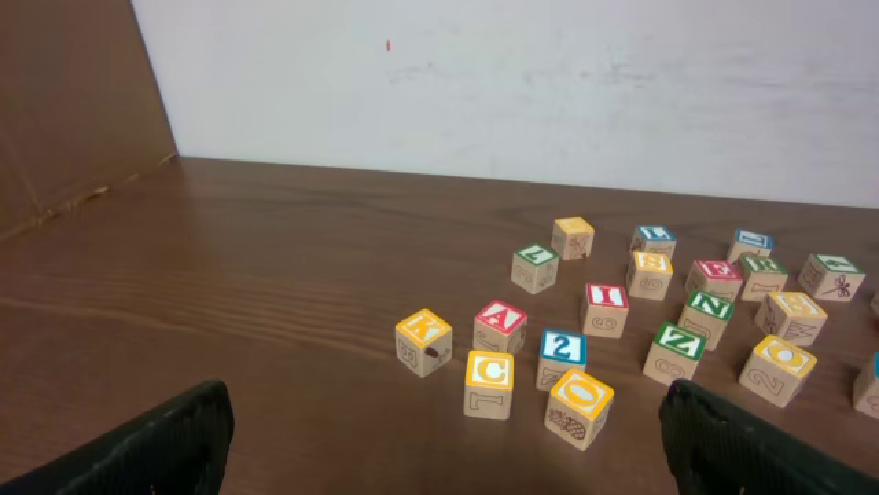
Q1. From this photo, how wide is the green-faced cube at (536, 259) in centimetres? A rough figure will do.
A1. About 4 cm, judging by the image.

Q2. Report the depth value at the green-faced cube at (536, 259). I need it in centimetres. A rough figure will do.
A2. The camera is 39 cm from the green-faced cube at (536, 259).

